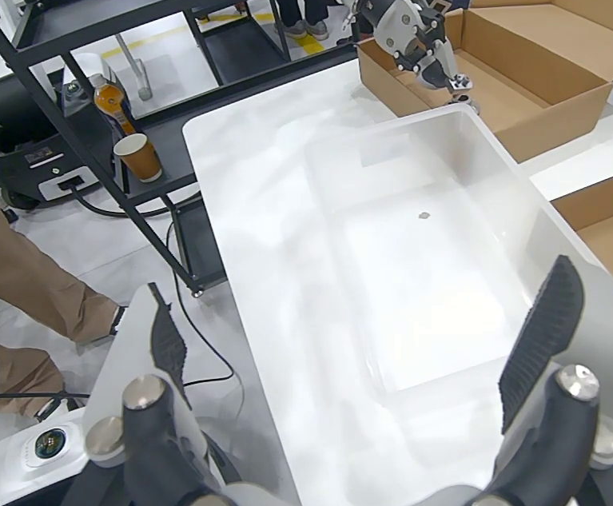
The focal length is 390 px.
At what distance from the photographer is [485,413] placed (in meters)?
0.303

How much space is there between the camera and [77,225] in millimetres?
1659

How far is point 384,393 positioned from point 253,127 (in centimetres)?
48.1

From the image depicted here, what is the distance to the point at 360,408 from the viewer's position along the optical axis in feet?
1.102

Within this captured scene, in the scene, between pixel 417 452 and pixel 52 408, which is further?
pixel 52 408

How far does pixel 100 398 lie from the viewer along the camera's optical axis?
0.090 metres

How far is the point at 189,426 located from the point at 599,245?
1.445 ft

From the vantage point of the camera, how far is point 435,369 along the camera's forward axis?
1.105 feet

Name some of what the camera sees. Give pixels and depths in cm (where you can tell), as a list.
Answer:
- black rack [107, 6]: 76.7 cm
- clear plastic bin [508, 167]

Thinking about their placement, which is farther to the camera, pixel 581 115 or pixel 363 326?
pixel 581 115

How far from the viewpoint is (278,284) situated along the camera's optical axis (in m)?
0.436

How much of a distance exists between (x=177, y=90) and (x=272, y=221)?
194.4 cm

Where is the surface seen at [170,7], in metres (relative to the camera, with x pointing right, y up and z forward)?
(-0.246, 0.438, 0.706)

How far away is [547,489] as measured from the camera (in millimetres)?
58

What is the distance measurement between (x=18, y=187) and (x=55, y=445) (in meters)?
1.294

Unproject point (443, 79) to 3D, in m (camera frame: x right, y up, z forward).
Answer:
(0.180, 0.229, 0.479)

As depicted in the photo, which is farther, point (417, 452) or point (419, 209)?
point (419, 209)

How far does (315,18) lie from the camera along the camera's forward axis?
6.861 feet
